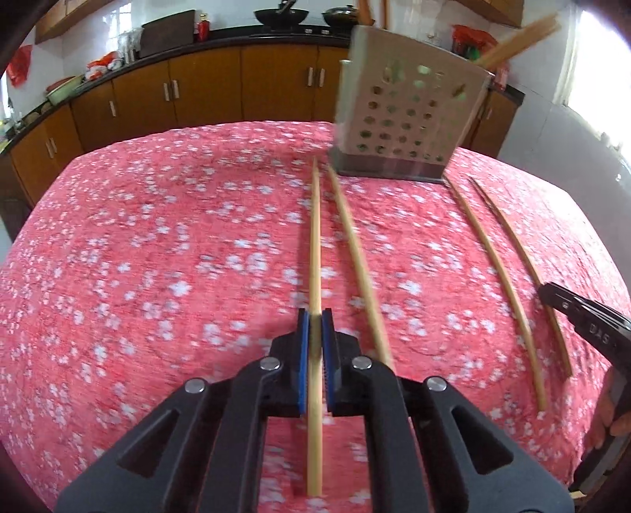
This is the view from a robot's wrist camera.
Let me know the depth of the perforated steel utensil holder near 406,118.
About 181 mm.

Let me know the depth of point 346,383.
About 73 mm.

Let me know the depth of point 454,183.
About 252 mm.

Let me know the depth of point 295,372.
About 76 mm.

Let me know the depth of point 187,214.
About 176 mm.

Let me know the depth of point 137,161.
About 227 mm.

